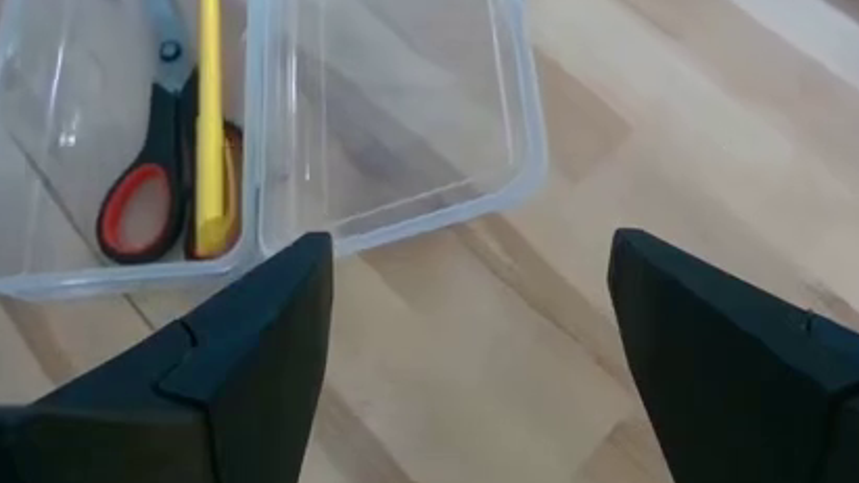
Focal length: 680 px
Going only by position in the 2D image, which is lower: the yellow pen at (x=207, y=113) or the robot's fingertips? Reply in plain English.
The robot's fingertips are lower in the 2D image.
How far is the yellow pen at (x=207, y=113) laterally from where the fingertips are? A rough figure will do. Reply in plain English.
4 in to the left, roughly.
